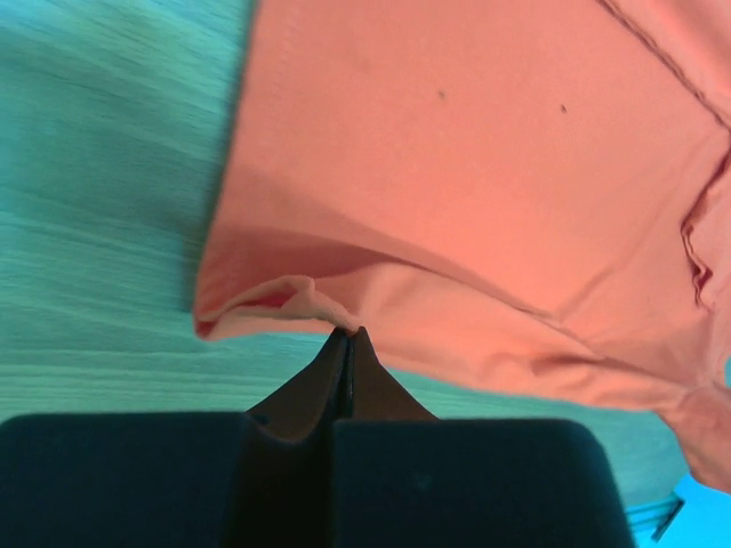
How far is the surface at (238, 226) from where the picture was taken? Estimated at 18.5 cm.
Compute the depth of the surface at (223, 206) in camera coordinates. The surface at (223, 206) sits about 17.8 cm away.
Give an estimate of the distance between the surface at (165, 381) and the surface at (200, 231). 7.3 cm
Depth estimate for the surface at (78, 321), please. I'd estimate 17.2 cm.
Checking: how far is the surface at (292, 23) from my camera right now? Its depth is about 16.2 cm.
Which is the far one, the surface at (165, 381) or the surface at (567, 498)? The surface at (165, 381) is deeper.
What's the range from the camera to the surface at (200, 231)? 17.9 cm or so.
